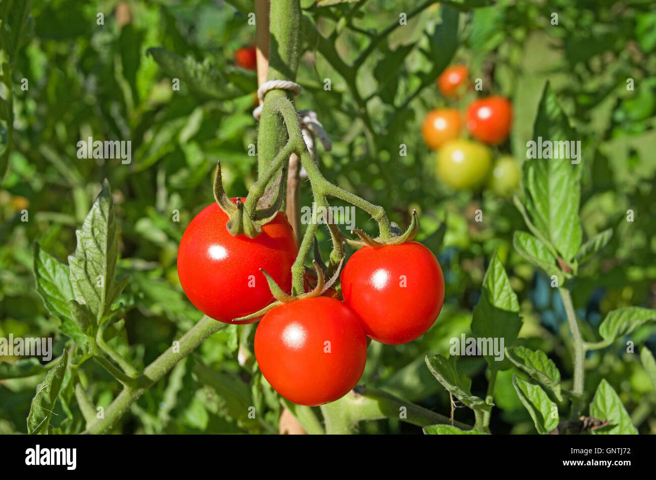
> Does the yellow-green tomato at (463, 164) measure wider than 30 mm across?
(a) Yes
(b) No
a
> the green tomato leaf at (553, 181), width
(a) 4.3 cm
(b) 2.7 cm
b
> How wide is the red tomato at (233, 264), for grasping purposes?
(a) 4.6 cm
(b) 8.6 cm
a
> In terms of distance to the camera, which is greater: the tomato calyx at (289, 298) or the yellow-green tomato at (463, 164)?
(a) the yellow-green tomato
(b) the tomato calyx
a
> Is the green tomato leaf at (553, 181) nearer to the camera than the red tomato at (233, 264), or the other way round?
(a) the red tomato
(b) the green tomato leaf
a
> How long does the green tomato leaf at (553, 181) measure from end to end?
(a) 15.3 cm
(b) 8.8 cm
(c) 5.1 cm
b
